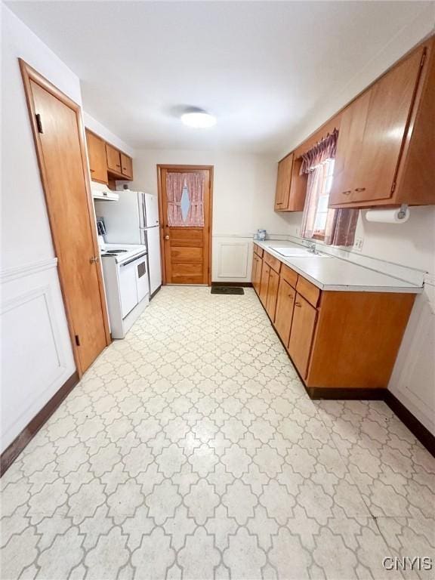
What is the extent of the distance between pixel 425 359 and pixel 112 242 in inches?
137

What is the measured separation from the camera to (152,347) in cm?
235

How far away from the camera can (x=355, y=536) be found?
100cm

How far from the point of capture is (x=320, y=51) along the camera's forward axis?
4.77ft

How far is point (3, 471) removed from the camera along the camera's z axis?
1.21 metres

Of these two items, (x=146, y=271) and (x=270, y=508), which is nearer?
(x=270, y=508)

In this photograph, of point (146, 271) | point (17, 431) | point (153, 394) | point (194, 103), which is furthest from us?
point (146, 271)

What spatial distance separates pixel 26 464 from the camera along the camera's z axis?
4.13 feet

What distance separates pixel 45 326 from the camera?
1523mm

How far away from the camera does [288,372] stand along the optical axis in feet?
6.66

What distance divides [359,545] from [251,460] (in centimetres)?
54

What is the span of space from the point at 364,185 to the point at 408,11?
0.81 meters

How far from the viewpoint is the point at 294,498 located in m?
1.13

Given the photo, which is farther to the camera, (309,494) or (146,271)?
(146,271)

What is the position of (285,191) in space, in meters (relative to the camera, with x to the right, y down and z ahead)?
(1.01, -1.47, 3.40)

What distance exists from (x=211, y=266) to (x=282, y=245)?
1.38 metres

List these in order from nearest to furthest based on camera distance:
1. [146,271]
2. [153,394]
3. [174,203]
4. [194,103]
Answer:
[153,394]
[194,103]
[146,271]
[174,203]

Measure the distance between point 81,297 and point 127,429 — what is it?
1.09 metres

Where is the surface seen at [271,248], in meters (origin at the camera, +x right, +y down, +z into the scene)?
(0.70, -0.53, 2.94)

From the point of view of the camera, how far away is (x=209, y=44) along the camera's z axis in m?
1.41

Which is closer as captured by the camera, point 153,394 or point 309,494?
point 309,494

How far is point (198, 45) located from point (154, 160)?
261cm

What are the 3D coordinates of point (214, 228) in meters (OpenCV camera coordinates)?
(-0.05, -1.10, 4.07)
